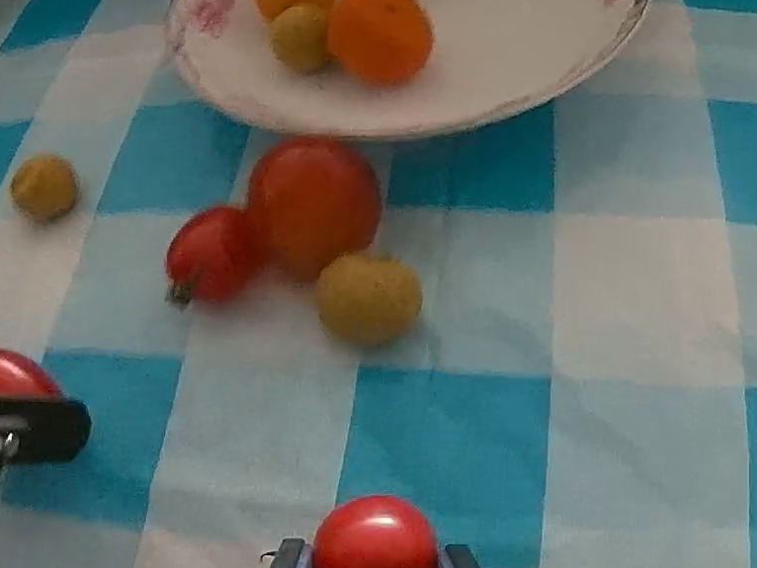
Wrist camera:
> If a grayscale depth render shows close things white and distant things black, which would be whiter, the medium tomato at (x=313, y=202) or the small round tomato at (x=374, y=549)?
the small round tomato
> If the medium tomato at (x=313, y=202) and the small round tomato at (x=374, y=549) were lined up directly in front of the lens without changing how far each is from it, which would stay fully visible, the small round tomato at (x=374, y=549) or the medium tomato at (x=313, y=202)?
the small round tomato
